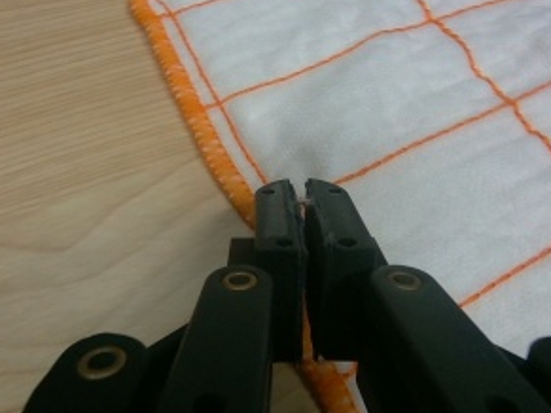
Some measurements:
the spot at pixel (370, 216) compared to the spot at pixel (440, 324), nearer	the spot at pixel (440, 324)
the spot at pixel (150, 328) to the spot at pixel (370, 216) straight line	7 centimetres
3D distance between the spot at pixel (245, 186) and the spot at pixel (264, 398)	8 centimetres
